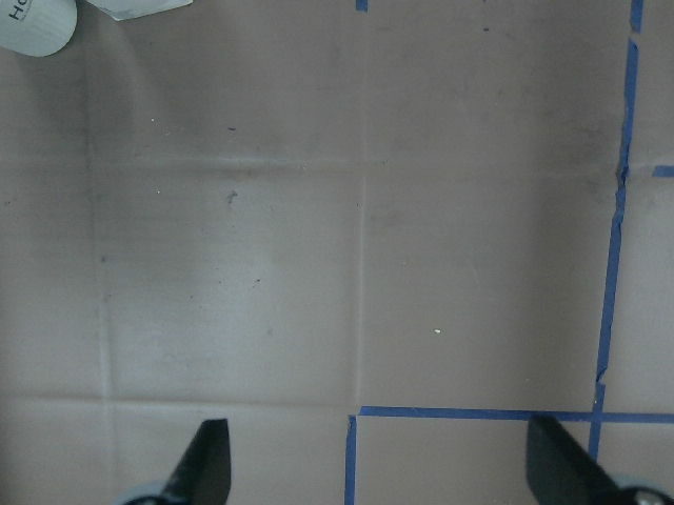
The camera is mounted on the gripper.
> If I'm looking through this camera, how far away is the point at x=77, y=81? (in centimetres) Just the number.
43.9
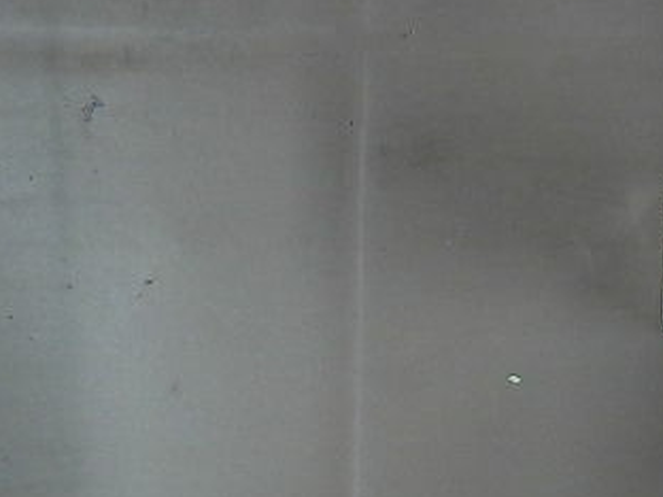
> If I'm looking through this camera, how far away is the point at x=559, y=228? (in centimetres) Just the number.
45.2
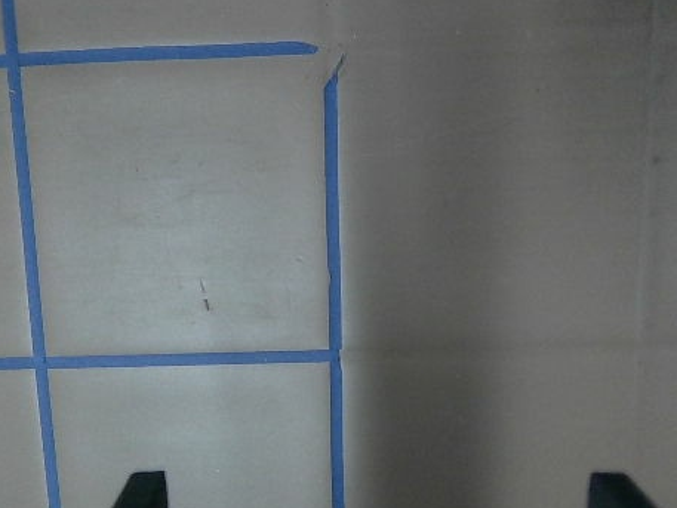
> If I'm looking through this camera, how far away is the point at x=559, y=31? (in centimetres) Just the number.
51.4
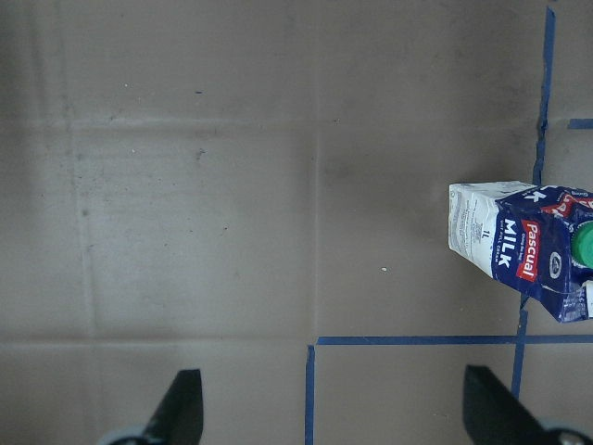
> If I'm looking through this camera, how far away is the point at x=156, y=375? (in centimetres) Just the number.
48.7
